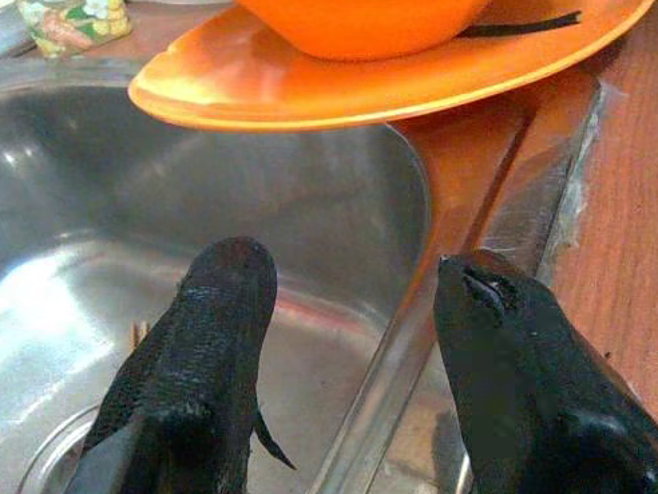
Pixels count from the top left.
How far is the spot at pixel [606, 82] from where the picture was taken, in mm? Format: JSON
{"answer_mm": 213}
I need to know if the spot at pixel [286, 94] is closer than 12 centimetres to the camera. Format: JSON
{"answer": false}
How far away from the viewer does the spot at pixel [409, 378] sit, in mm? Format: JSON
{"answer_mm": 131}
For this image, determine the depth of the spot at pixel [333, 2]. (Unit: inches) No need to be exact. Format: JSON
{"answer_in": 8}
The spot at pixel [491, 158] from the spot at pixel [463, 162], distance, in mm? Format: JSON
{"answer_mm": 9}
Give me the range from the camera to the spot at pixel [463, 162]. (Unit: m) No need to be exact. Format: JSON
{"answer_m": 0.19}
